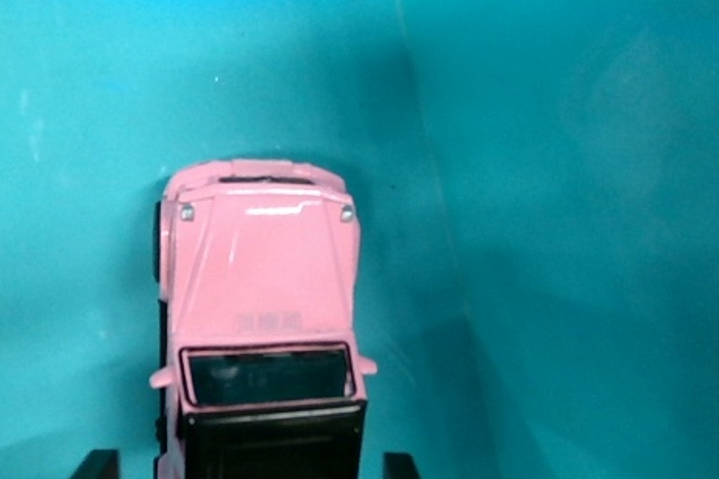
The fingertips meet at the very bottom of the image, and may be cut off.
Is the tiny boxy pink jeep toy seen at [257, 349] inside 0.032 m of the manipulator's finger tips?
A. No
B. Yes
A

